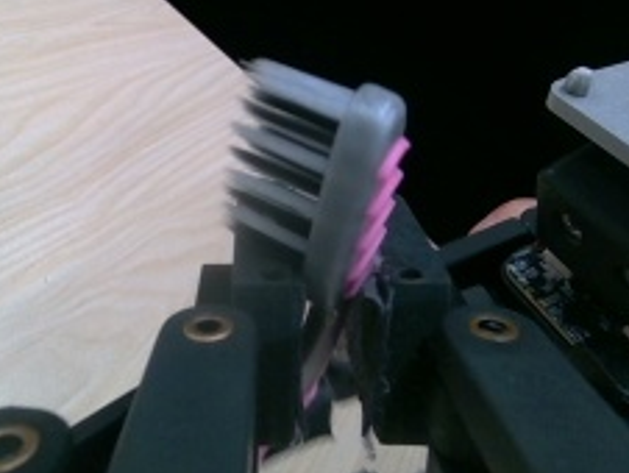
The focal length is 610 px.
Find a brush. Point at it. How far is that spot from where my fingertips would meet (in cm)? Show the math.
Where the fingertips would meet: at (310, 235), depth ≈ 11.4 cm
Brush: at (313, 179), depth ≈ 8.7 cm
Forward = object depth - fingertip depth = 8.7 - 11.4 = -2.7 cm
Right of the fingertips ≈ -0.2 cm
Down from the fingertips ≈ -1.0 cm
Distance = √(forward² + right² + down²) = √((-2.7)² + (-0.2)² + (-1.0)²) = 2.9 cm
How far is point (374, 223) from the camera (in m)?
0.084
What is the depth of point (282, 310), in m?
0.080
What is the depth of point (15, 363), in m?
0.250
